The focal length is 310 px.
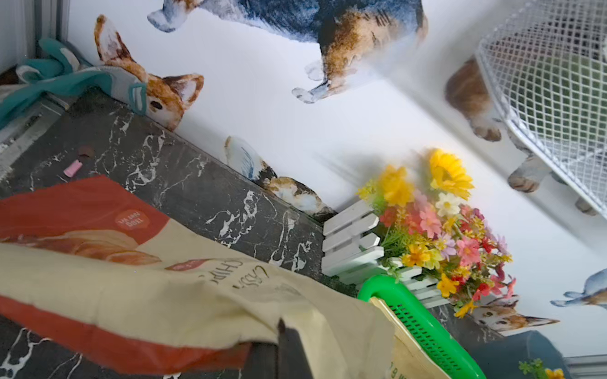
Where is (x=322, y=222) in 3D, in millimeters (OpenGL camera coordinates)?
(33, -56, -585)

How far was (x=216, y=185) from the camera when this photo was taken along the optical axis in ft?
1.498

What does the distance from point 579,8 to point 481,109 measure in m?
0.175

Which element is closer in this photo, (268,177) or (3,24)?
(3,24)

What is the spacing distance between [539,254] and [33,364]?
0.702m

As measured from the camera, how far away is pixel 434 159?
42.7cm

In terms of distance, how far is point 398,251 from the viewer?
443mm

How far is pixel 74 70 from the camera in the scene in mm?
369

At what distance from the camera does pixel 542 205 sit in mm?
479

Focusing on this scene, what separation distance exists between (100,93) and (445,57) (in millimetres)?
446

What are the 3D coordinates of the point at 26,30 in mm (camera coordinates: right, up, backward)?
(-338, 182, -338)

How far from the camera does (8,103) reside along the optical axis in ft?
1.076

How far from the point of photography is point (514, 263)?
1.917ft

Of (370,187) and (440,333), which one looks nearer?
(370,187)

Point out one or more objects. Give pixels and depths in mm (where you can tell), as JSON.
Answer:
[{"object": "cream-and-rust potato chips bag", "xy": [87, 274]}, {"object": "teal cloth", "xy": [38, 83], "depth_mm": 343}]

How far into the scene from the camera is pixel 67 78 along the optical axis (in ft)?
1.162

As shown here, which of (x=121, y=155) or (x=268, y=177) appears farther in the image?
(x=268, y=177)

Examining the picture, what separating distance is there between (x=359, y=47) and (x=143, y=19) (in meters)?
0.263
